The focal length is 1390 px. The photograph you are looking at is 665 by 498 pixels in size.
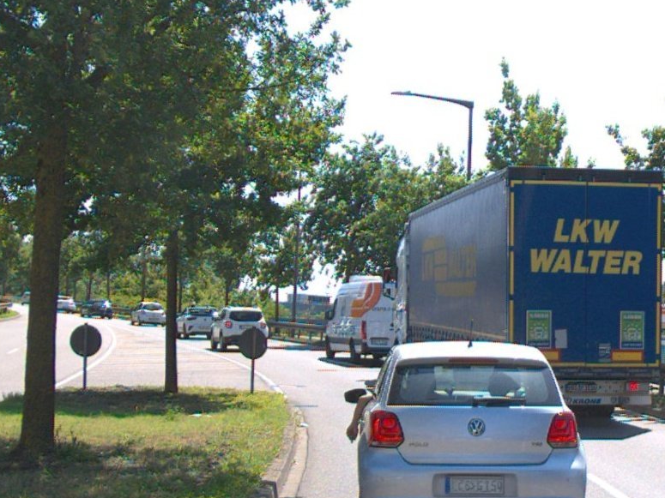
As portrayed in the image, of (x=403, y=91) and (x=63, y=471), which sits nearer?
(x=63, y=471)

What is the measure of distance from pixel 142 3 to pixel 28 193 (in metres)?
6.18

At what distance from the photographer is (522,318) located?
2181cm

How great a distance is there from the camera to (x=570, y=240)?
21.8 metres

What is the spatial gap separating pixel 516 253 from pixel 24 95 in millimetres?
9800

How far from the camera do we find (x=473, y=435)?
9385mm

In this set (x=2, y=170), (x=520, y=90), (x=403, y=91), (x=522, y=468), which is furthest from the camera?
(x=403, y=91)

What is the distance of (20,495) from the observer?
11.3 m

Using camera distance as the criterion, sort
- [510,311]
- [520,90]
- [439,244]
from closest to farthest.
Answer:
[510,311]
[439,244]
[520,90]

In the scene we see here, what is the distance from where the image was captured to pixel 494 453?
9.37 meters

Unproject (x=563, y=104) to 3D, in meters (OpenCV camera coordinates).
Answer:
(6.72, -4.05, 40.28)

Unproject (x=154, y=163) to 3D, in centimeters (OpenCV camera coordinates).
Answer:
(-185, -85, 1490)

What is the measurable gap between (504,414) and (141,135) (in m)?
7.17

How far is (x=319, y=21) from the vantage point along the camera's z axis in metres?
18.0

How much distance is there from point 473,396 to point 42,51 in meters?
4.99

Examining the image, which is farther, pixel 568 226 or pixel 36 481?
pixel 568 226

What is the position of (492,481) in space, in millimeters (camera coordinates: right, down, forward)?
(1089, 1520, 9394)

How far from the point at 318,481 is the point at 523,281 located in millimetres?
8452

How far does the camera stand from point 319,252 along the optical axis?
6520 cm

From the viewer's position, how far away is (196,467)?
1362 cm

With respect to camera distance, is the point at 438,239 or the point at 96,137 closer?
the point at 96,137

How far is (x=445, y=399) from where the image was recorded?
9542mm

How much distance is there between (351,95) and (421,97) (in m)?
18.7
